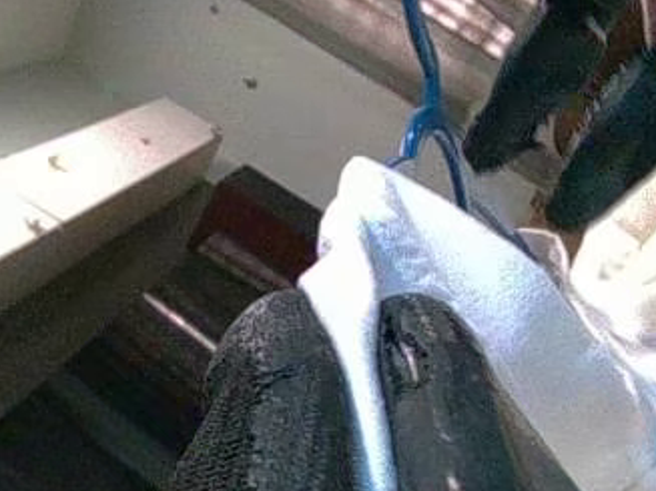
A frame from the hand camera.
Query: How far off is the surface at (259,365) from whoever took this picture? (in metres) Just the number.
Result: 0.070
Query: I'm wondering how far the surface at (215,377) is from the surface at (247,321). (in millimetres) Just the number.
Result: 7
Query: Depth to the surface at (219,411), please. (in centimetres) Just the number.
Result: 6.7
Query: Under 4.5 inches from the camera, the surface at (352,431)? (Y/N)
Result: Y
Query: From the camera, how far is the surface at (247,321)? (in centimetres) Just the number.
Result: 7.8
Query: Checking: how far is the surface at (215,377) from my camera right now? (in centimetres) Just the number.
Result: 7.3
